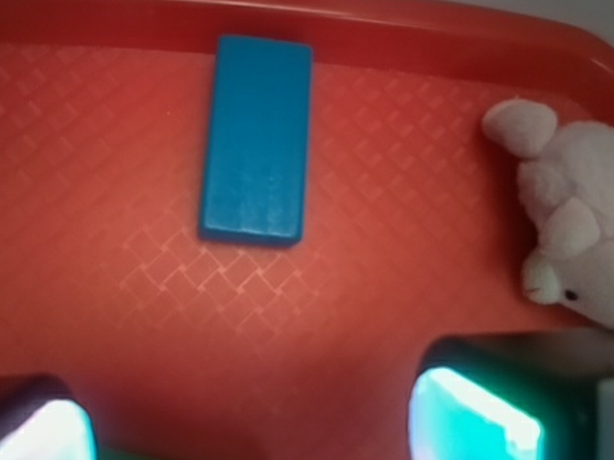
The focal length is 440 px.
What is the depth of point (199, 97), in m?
0.139
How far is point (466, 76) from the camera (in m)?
0.149
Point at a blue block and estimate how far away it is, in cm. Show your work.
Pixel: (258, 138)
Edge pixels: (249, 244), (268, 40)
Size in pixels = √((268 − 249)² + (244 − 40)²) = 205 px
True size ≈ 6.4 cm
Depth = focal length × true size ÷ size in pixels = 440 × 6.4 ÷ 205 = 13.7 cm
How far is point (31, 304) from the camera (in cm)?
12.5
